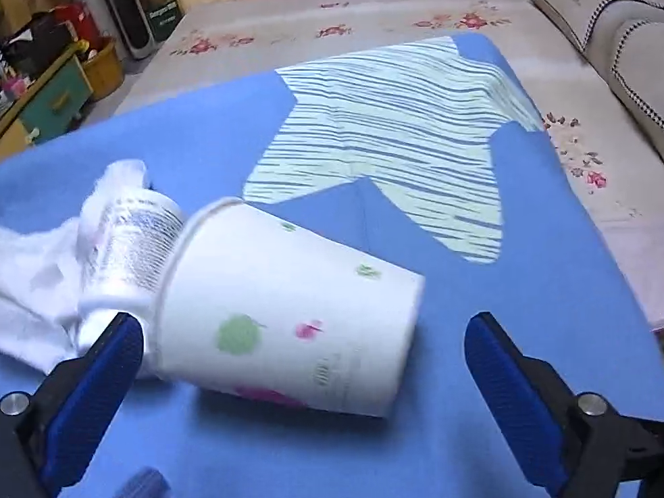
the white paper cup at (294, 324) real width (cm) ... 6
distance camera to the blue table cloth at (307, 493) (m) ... 0.13
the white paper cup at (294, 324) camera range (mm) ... 127
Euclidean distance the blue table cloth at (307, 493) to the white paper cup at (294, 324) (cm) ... 7
